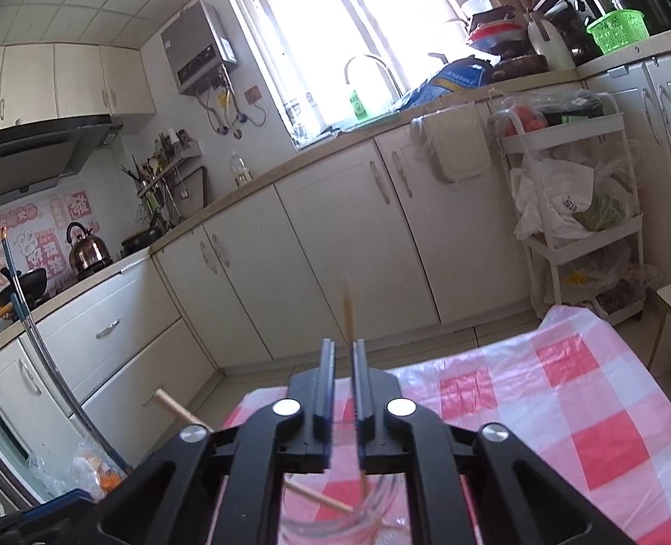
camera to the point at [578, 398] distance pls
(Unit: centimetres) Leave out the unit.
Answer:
17.8
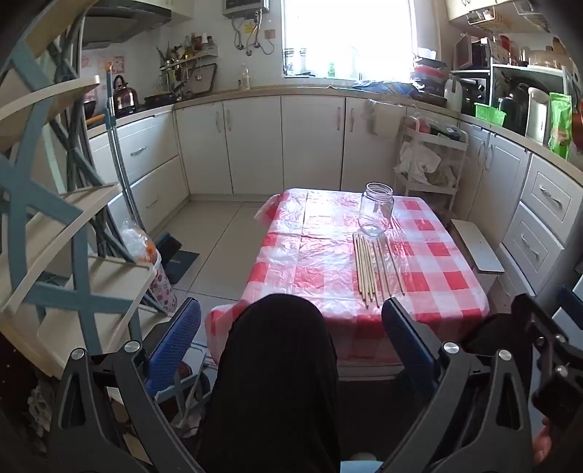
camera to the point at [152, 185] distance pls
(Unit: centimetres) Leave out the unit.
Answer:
117.5
